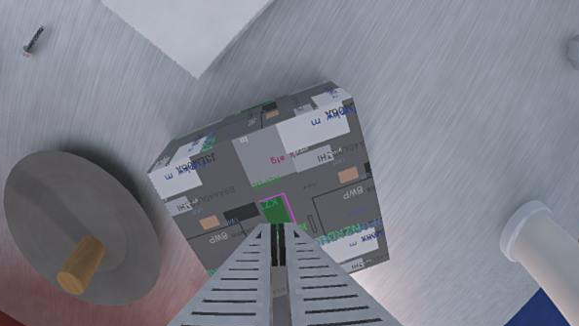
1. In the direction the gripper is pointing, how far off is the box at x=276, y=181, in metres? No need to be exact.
0.09m
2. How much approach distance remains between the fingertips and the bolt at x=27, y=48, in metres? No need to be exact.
0.14m
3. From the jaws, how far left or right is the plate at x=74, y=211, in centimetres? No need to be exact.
21cm left
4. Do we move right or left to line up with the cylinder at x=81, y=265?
Left
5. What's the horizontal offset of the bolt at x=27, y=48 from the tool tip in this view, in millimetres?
221mm left
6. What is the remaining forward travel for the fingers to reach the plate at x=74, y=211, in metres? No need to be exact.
0.15m
